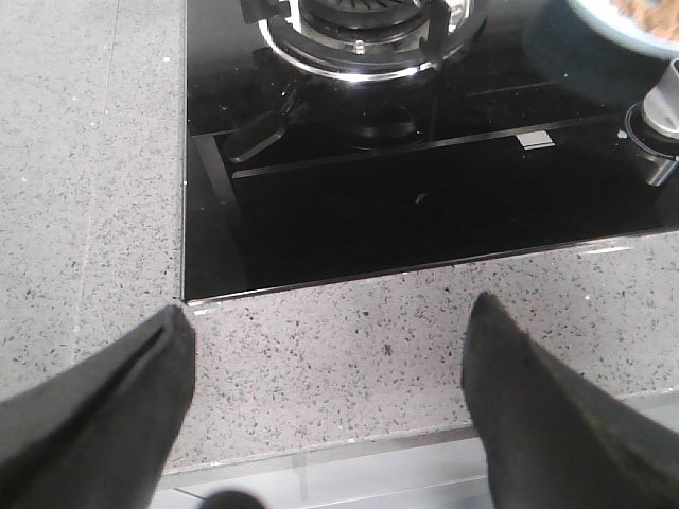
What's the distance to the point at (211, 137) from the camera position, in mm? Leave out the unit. 362
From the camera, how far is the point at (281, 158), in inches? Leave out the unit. 13.7
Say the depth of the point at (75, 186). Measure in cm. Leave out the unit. 34.7
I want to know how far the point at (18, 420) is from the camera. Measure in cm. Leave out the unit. 6.7
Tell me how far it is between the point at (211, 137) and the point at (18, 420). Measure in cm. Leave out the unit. 31.2
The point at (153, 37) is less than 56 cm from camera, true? yes
